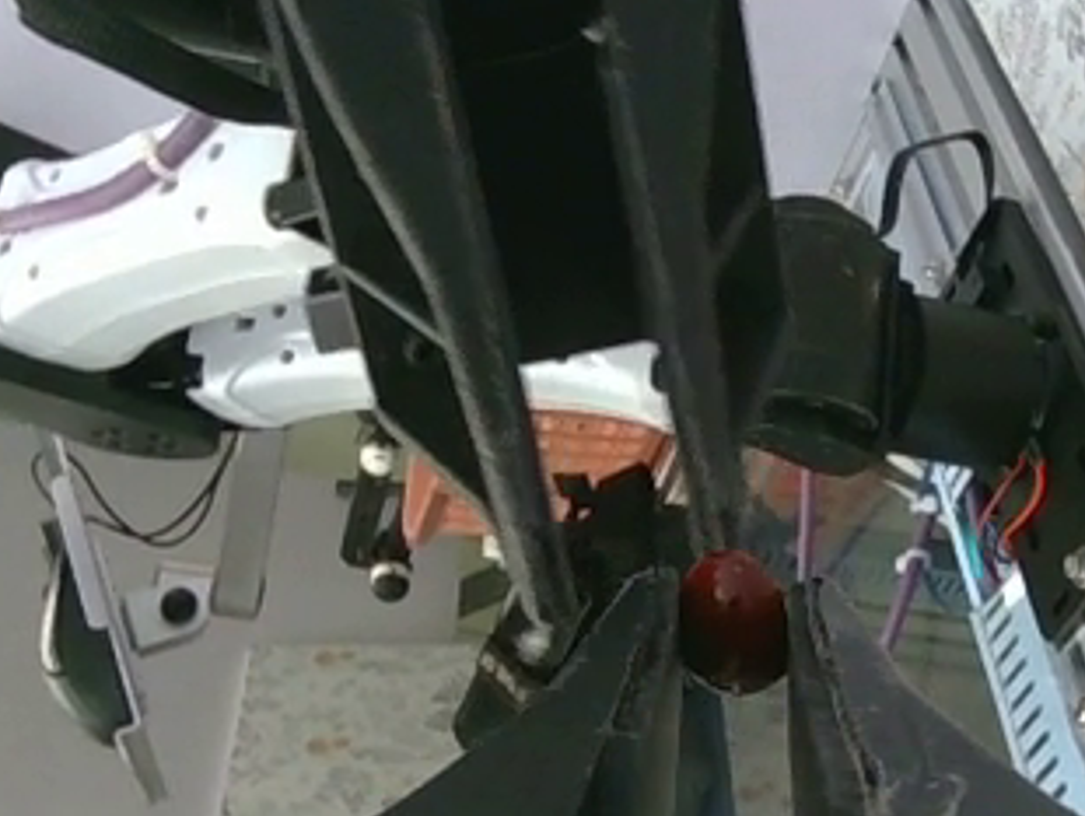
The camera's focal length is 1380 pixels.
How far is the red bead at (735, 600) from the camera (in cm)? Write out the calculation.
True size ~ 1.4 cm
Edge pixels: (735, 551), (735, 691)
Size in the image = 691 - 551 = 140 px
Distance = focal length * true size / size in the image = 1380 * 1.4 / 140 = 13.8 cm
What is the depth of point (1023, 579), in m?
0.519
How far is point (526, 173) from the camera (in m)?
0.205
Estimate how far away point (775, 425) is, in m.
0.484
